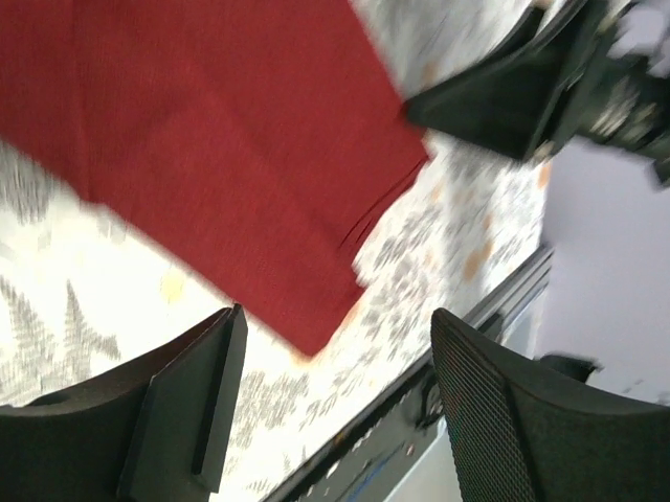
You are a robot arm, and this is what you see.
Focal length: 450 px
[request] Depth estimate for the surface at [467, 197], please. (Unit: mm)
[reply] 466 mm from the camera.
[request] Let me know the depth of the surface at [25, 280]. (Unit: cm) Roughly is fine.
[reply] Somewhere near 18 cm.
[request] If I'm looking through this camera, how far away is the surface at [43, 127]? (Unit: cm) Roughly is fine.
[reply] Close to 17 cm.
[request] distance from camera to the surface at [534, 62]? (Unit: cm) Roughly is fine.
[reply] 26 cm from the camera.
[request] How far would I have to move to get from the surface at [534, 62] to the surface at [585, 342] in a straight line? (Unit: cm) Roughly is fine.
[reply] Just about 67 cm.
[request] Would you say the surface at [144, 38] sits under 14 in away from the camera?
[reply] Yep.
